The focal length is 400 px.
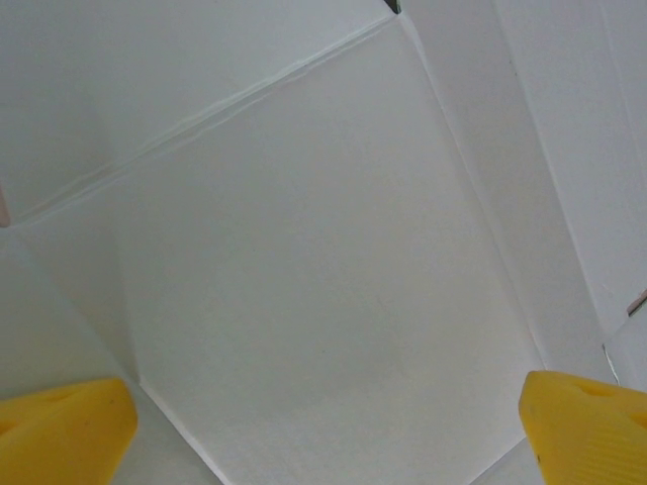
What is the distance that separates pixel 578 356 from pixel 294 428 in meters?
0.12

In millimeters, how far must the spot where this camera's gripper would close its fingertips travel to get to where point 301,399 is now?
20

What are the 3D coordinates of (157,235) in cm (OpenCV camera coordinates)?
(-3.7, -0.2, 9.1)

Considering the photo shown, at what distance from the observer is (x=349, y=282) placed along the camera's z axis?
0.11 meters

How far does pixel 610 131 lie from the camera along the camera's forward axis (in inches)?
5.76

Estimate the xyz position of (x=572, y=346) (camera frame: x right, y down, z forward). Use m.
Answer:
(0.099, 0.040, 0.153)

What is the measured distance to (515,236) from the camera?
0.439ft

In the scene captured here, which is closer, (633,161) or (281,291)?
(281,291)

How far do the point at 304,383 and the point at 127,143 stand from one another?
0.07 metres

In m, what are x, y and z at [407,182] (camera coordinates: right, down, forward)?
(0.026, -0.018, 0.115)

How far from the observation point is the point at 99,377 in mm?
90

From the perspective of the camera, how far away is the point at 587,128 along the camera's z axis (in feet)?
0.46

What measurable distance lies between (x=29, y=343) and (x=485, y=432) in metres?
0.14

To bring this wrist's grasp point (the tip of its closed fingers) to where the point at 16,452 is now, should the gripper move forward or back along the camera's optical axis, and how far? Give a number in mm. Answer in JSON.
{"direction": "back", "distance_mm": 30}

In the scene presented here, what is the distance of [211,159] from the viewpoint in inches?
3.69

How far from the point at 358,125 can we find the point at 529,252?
0.08 m

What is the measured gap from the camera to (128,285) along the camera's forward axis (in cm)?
9.0

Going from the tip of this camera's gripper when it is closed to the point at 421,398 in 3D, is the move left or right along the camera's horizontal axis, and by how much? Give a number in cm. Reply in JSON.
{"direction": "right", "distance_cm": 3.2}

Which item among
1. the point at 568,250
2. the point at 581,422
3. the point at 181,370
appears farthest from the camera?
the point at 568,250

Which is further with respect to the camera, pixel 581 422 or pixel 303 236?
pixel 303 236

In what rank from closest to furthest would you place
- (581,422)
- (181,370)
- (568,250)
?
1. (581,422)
2. (181,370)
3. (568,250)

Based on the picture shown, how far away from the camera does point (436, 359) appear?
0.417 ft

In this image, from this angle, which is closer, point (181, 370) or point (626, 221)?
point (181, 370)

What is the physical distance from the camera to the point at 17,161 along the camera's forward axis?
79mm

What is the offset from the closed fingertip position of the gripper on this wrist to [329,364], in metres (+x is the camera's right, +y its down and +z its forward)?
(0.002, -0.001, 0.020)

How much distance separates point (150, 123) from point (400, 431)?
0.373 feet
